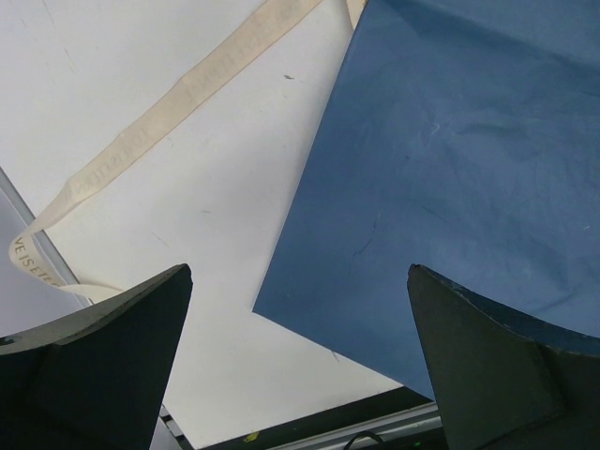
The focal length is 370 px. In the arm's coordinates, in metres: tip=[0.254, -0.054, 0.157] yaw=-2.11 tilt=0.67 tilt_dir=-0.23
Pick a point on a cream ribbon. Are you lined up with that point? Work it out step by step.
Cream ribbon: pixel (276, 18)
Spot straight below the gripper: (348, 213)
Error right in the picture ≈ -0.053 m
Error up in the picture ≈ 0.139 m
Picture right, in the arm's axes = (cos(yaw), sin(yaw)) = (cos(-2.11), sin(-2.11)) = (-0.513, -0.858)
Picture up, in the arm's axes = (-sin(yaw), cos(yaw)) = (0.858, -0.513)
Move = error right * picture right + error up * picture up = -0.053 * (-0.513, -0.858) + 0.139 * (0.858, -0.513) = (0.146, -0.026) m
Goal = tip + move = (0.254, -0.054) + (0.146, -0.026) = (0.400, -0.080) m
Distance to move = sqrt(0.146^2 + (-0.026)^2) = 0.148 m
Lined up (within 0.02 m)? 0.148 >= 0.02, so no
